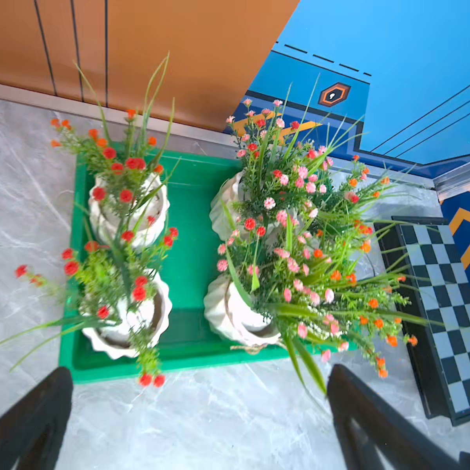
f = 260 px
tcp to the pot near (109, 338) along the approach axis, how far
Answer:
Around 12.3 centimeters to go.
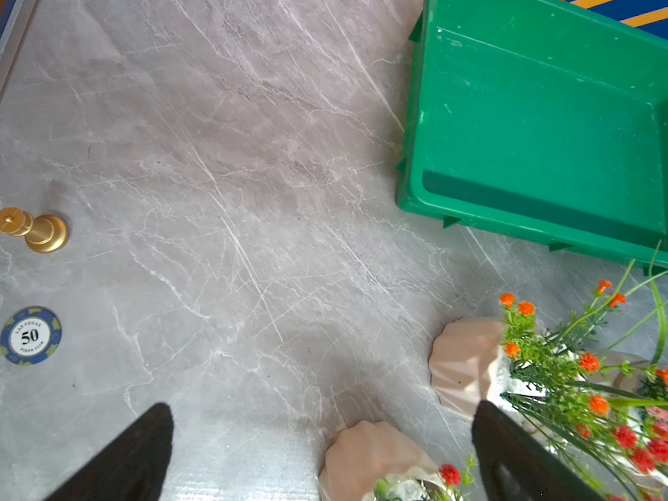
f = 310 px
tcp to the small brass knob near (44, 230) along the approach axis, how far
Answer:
Around 15.5 centimeters to go.
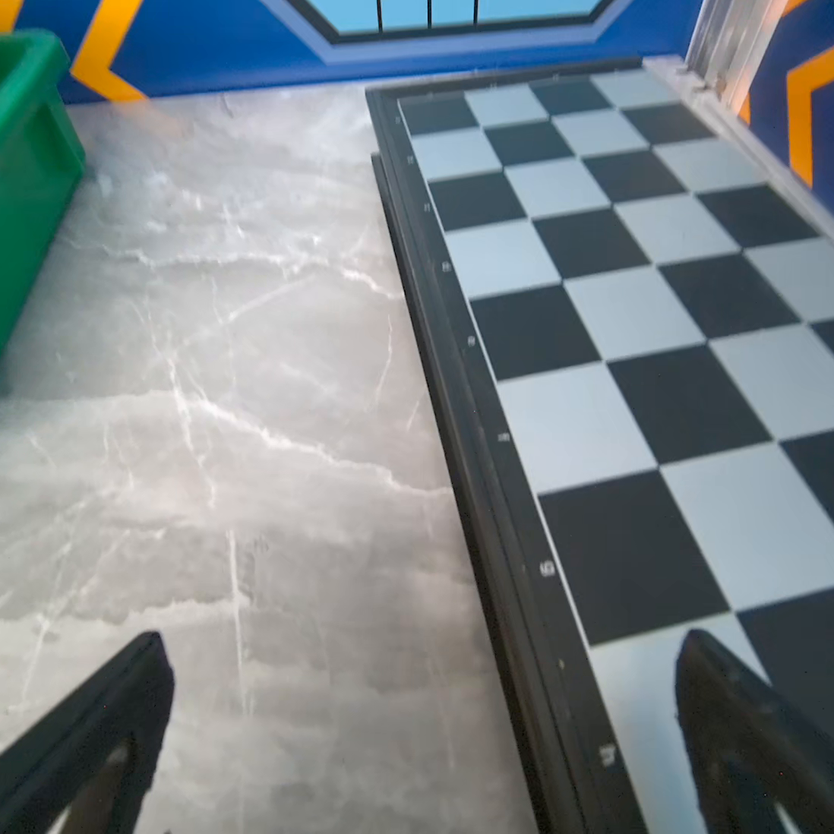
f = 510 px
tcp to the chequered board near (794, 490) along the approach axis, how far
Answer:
Around 4.6 centimeters to go.
